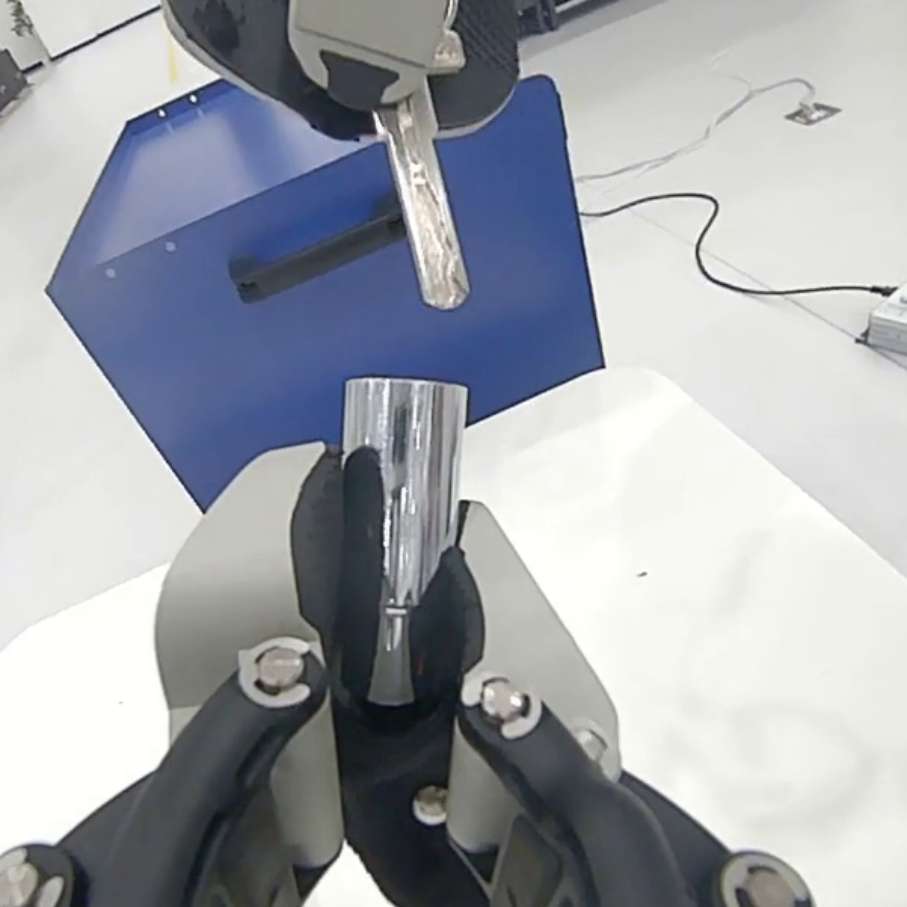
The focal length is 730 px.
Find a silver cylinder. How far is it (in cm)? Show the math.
Position in the image: (408, 420)
Edges: (382, 702), (407, 380)
Apparent size = sqrt((407 - 382)^2 + (702 - 380)^2) = 323 px
Real size ≈ 5.0 cm
Distance from the camera = focal length * real size / apparent size = 730 * 5.0 / 323 = 11.3 cm
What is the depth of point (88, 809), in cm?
45.4
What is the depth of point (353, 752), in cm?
10.6
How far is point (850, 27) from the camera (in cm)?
251.6
